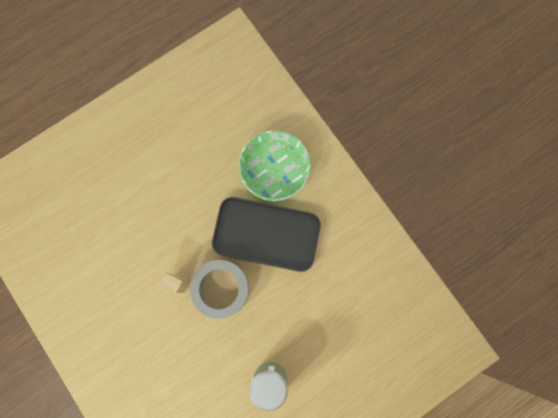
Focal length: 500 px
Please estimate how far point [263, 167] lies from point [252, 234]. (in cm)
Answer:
Approx. 14.2 cm.
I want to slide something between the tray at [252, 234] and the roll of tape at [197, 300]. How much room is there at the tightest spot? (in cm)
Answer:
Approx. 1.0 cm.
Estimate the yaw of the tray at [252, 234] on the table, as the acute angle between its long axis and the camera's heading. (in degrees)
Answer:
Approx. 76°.
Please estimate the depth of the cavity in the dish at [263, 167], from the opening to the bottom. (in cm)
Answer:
Approx. 4.0 cm.
